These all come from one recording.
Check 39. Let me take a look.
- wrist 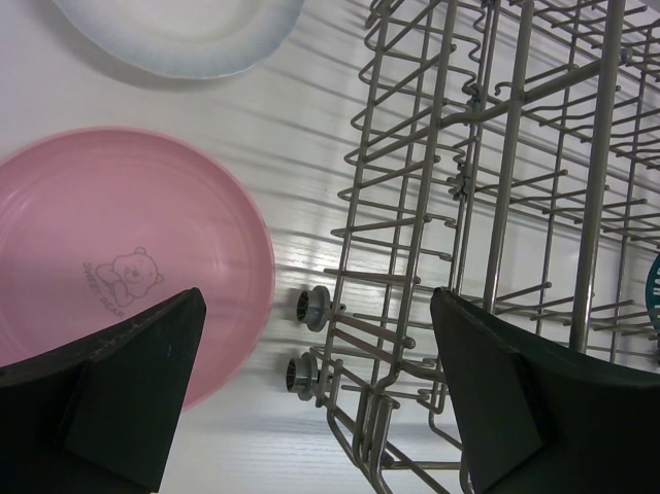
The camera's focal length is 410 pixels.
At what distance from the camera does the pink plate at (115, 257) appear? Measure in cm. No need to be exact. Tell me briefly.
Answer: The camera is 28cm from the pink plate at (115, 257).
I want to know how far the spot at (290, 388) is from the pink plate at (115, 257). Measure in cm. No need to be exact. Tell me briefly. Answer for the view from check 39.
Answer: roughly 16cm
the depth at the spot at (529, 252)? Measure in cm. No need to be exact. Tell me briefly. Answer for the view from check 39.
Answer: 41cm.
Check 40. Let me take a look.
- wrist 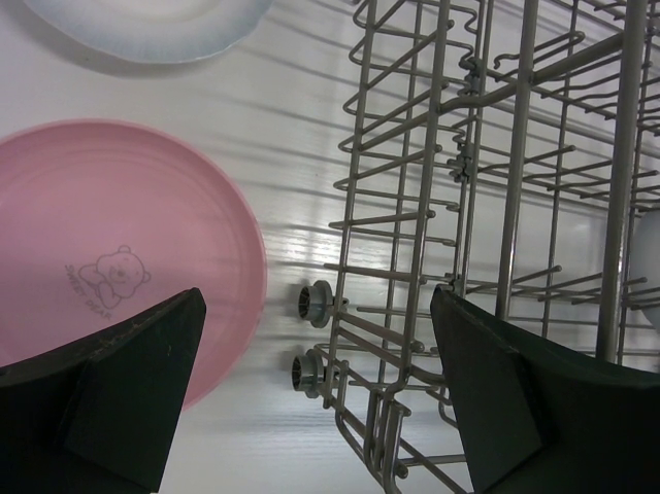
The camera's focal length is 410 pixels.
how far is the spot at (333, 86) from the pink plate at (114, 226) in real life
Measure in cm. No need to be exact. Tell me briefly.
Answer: Roughly 20cm in a straight line.
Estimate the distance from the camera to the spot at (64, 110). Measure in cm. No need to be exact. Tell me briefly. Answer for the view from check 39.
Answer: 27cm, roughly.
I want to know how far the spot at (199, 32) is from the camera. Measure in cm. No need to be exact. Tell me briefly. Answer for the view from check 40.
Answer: 29cm or so.
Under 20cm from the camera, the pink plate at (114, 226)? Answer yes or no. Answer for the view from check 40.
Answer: No
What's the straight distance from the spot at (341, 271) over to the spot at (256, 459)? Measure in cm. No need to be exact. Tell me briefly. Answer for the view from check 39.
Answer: Close to 16cm.
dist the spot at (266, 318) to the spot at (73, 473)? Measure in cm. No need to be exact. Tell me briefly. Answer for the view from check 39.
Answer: I'd say 23cm.
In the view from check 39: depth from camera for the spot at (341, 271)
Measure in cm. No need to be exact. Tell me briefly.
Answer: 29cm or so.
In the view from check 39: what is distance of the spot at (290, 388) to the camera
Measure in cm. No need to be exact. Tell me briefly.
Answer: The depth is 30cm.
